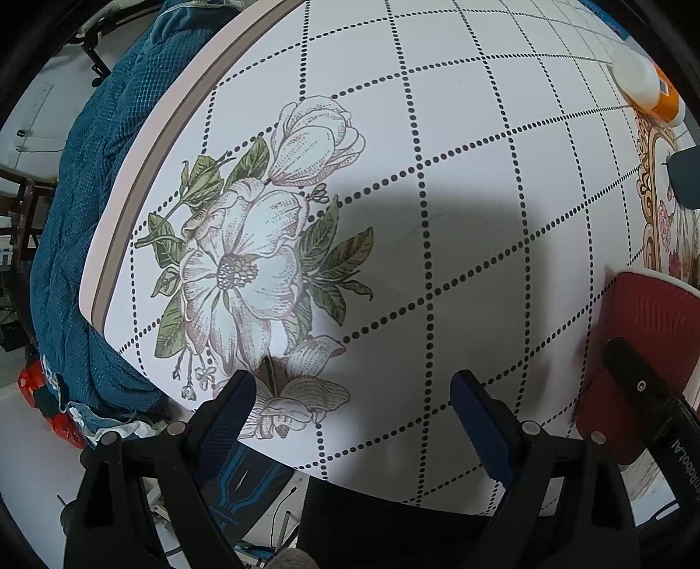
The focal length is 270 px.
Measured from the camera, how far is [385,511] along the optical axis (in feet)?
0.51

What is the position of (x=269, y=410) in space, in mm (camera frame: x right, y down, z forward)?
(-46, 64, 137)

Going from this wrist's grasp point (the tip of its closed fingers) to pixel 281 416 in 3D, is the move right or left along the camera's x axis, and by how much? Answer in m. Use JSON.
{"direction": "left", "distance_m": 0.039}

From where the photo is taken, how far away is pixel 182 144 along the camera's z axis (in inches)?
4.79

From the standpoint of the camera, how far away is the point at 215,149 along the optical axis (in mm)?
122

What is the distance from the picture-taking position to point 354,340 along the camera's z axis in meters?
0.13

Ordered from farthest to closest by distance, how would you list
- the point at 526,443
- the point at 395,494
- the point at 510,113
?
the point at 395,494 → the point at 510,113 → the point at 526,443

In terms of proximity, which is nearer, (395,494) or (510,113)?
(510,113)

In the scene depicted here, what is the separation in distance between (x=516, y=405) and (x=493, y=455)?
9.5 cm

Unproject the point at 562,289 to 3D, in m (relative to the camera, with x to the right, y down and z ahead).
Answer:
(0.134, -0.005, 0.132)

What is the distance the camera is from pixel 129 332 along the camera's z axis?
134 millimetres

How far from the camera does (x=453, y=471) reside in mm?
140

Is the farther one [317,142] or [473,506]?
[473,506]

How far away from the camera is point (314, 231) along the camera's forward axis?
0.414 ft

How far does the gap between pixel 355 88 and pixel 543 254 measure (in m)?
0.14

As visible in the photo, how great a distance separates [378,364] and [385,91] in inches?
5.93

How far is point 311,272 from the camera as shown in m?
0.13

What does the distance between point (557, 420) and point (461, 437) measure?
8.8 centimetres

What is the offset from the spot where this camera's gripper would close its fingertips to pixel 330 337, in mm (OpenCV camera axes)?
(-10, -15, 2)

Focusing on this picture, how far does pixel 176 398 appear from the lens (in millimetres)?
138

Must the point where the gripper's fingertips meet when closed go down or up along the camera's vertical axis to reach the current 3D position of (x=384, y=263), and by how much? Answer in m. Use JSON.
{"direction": "up", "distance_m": 0.051}

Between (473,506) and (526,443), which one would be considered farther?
(473,506)

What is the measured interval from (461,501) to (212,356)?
0.20m

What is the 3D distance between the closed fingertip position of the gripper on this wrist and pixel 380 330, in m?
0.02

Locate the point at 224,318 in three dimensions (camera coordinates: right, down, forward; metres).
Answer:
(-0.068, 0.011, 0.132)

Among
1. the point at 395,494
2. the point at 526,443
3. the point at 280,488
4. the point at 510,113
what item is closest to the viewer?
the point at 526,443

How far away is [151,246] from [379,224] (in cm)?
13.6
